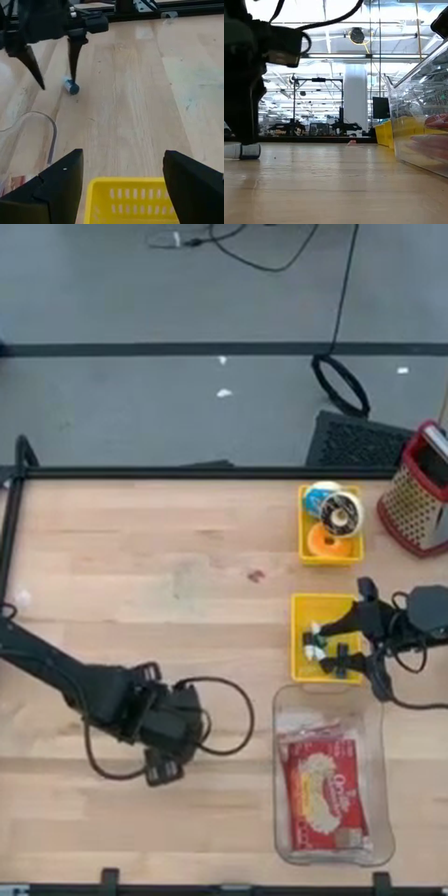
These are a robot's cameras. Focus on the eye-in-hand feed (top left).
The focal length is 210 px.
Input: Relative move from jaws to the basket at column 140, row 198? Use a full sentence.
Output: I can touch the basket at column 140, row 198 with my fingertips by moving 2.5cm to the right, 8.2cm down and 6.6cm forward.
